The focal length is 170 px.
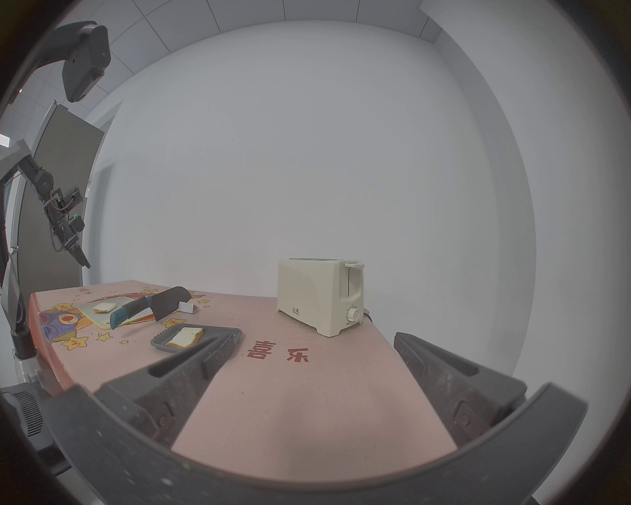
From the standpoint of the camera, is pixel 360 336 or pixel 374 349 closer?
pixel 374 349

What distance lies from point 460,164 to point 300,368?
113.0 centimetres

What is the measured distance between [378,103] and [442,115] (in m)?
0.43

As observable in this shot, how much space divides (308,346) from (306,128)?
0.84 meters

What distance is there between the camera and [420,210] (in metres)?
0.68

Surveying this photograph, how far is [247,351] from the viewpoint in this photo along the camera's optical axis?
270 mm

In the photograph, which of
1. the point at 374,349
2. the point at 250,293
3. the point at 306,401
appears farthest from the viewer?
the point at 250,293

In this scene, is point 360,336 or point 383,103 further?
point 383,103

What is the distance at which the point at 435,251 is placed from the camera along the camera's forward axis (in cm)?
67.3

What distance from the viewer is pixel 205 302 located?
0.53 m

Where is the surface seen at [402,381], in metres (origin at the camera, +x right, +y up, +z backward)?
(0.126, -0.183, -0.192)

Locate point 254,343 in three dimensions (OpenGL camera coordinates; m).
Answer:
(-0.114, -0.176, -0.300)

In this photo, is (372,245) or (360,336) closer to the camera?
(360,336)

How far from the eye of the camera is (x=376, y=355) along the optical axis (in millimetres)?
269

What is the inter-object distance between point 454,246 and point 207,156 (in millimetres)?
1254

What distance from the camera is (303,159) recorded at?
26.81 inches

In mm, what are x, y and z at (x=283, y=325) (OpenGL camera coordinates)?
(-74, -178, -398)

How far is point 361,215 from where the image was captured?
67.5cm

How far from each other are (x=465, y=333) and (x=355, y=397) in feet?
3.00

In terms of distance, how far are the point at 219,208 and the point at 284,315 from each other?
1.744 feet

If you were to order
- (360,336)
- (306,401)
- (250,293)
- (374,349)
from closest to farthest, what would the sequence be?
1. (306,401)
2. (374,349)
3. (360,336)
4. (250,293)

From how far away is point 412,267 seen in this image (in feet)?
2.20

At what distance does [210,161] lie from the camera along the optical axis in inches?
26.87
